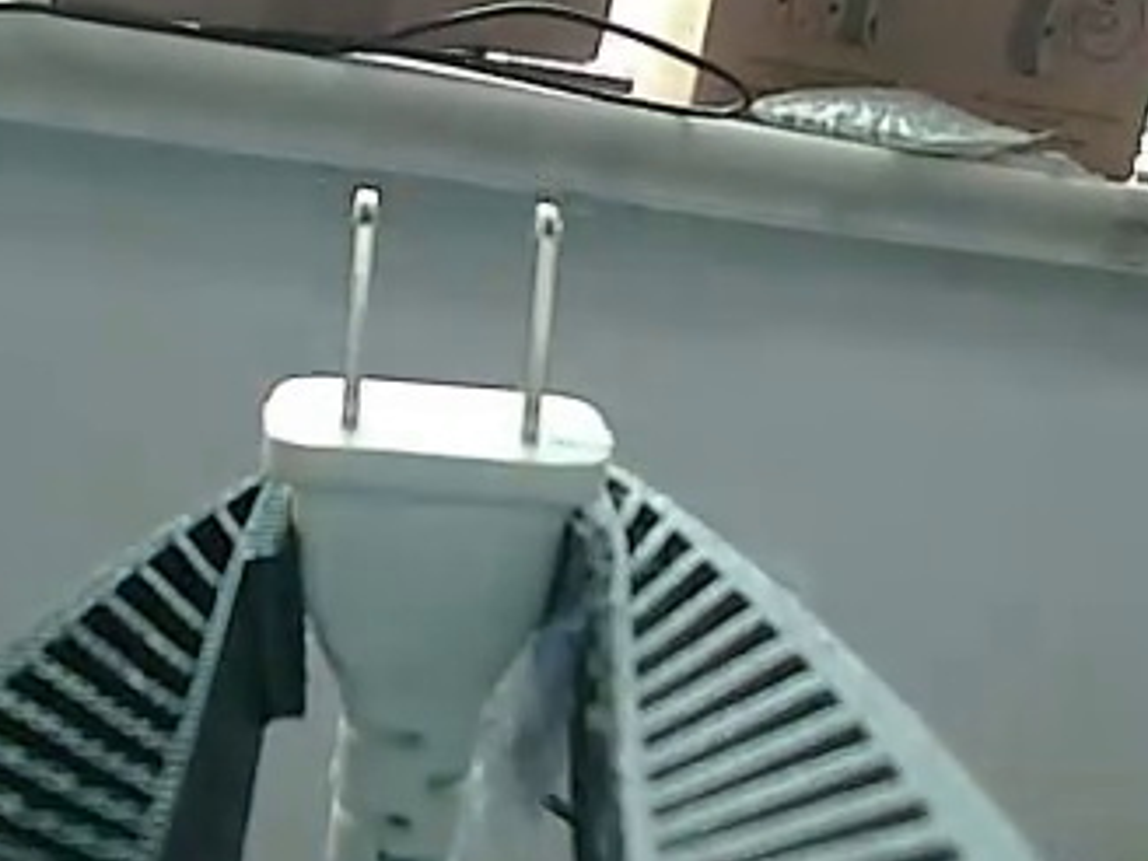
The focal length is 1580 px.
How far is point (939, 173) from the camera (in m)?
0.500
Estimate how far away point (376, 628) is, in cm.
13.1
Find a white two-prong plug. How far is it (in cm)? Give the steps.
Position in the image: (435, 491)
Endpoints: (269, 474), (551, 587)
Size in the image = √((551 − 269)² + (587 − 474)²) = 304 px
Physical size ≈ 2.5 cm
Depth = focal length × physical size ÷ size in the image = 1580 × 2.5 ÷ 304 = 13.0 cm
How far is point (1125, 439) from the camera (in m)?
0.578
